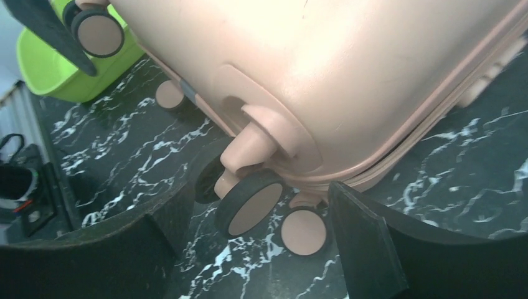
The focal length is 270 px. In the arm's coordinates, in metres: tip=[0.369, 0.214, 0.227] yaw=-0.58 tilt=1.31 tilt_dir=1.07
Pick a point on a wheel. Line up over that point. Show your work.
Wheel: pixel (248, 202)
Where the gripper would land: (276, 201)
Offset right in the image: about -0.013 m
Offset up in the image: about -0.005 m
Image right, in the arm's axes = (cos(yaw), sin(yaw)) = (cos(-0.58), sin(-0.58)) = (0.836, -0.548)
Image up, in the arm's axes = (-sin(yaw), cos(yaw)) = (0.548, 0.836)
Move = offset right * image right + offset up * image up = -0.013 * (0.836, -0.548) + (-0.005) * (0.548, 0.836) = (-0.014, 0.003) m
Goal = tip + move = (0.369, 0.214) + (-0.014, 0.003) = (0.355, 0.217) m
Length of the move = sqrt((-0.014)^2 + 0.003^2) = 0.014 m
Lined up before the move (within 0.02 m)? 0.014 < 0.02, so yes
